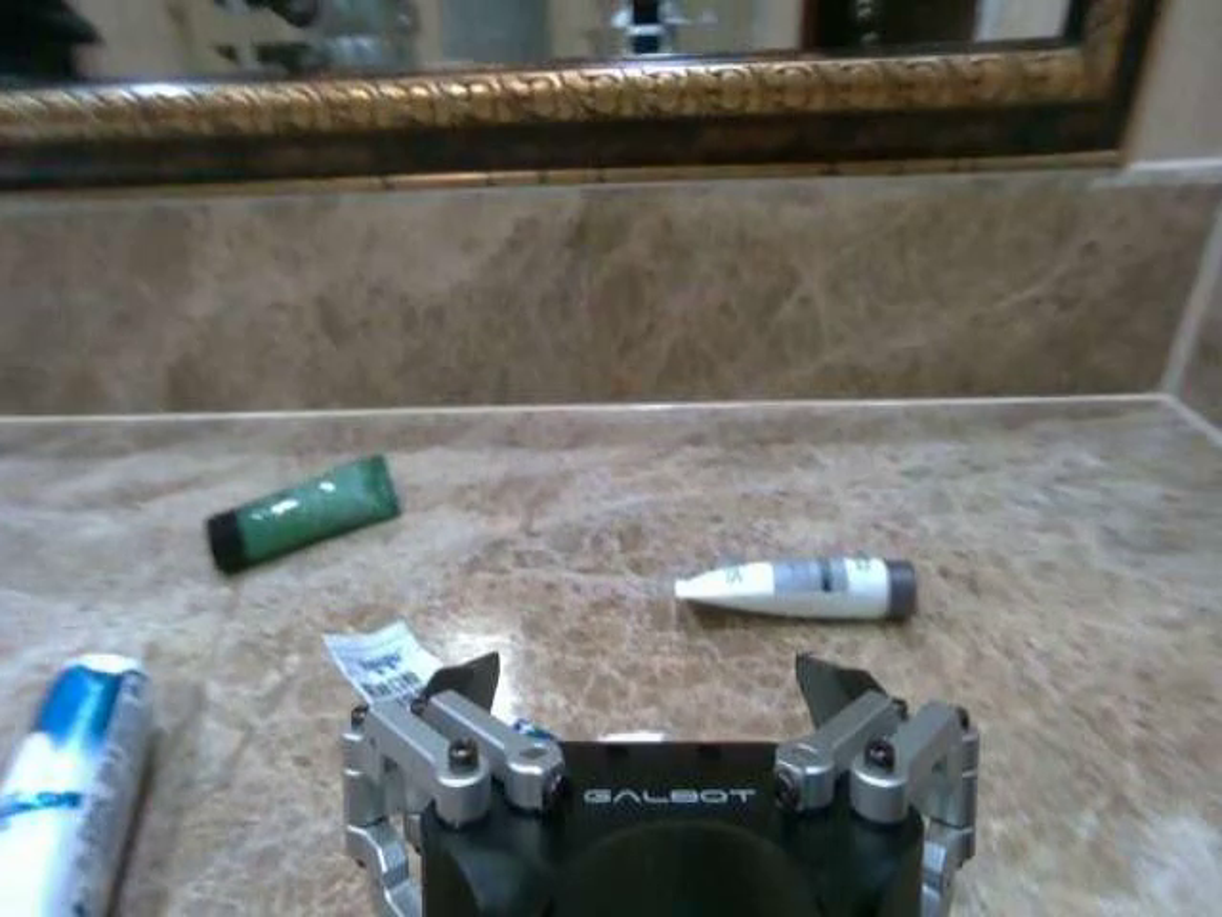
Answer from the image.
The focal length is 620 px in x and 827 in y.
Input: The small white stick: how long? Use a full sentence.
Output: Physically, the small white stick is about 11.5 centimeters in length.
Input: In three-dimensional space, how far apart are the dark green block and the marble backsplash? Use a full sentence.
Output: The Euclidean distance from the dark green block to the marble backsplash measures 22.5 centimeters.
